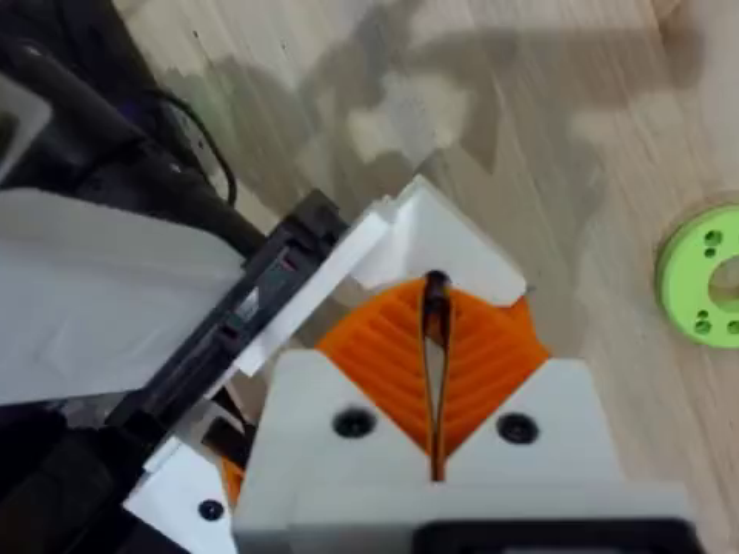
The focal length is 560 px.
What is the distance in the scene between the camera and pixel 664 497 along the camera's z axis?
0.094m

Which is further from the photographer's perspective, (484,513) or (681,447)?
(681,447)

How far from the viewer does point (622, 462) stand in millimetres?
395

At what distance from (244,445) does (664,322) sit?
0.272 meters

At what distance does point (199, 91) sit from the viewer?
36.4 cm

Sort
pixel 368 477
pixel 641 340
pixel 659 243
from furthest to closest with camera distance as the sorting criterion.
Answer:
pixel 641 340 → pixel 659 243 → pixel 368 477

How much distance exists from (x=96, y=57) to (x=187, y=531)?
27.5 centimetres

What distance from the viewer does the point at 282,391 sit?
0.145 m

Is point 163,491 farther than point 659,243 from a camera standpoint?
No

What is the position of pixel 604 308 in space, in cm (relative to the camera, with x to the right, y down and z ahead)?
(15.5, 2.1, 36.0)

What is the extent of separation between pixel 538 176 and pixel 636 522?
27.5cm

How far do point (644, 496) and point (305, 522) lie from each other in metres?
0.060

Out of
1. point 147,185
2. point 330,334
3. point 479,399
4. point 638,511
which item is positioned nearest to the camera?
point 638,511

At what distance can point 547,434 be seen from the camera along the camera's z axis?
0.391 feet

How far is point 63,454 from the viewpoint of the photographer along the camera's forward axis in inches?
68.63

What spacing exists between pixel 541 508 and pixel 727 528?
16.15 inches

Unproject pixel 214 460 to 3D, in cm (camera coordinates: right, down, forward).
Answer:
(-6.1, 7.3, 23.2)

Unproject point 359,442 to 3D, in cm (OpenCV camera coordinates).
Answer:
(-0.2, 3.6, 12.3)

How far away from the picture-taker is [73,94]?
0.642 feet

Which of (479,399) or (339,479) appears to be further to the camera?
(479,399)

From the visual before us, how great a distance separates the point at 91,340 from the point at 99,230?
3.1 centimetres

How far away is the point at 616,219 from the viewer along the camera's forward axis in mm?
338

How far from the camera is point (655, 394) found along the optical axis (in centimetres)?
37.3
